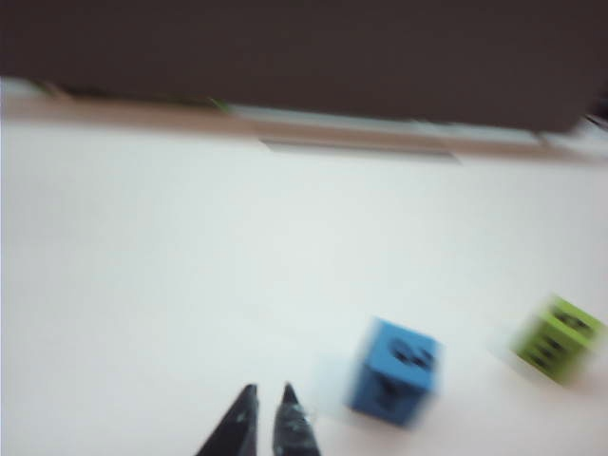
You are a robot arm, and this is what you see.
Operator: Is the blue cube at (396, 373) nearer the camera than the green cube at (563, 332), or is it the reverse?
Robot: the blue cube
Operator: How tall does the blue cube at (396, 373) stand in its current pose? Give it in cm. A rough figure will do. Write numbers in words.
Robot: six centimetres
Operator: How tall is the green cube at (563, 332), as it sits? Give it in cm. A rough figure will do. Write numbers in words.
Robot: six centimetres
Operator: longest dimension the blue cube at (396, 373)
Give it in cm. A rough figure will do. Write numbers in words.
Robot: seven centimetres
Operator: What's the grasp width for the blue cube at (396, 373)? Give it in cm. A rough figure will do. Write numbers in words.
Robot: five centimetres
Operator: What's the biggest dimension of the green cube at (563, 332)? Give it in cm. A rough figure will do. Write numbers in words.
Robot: seven centimetres
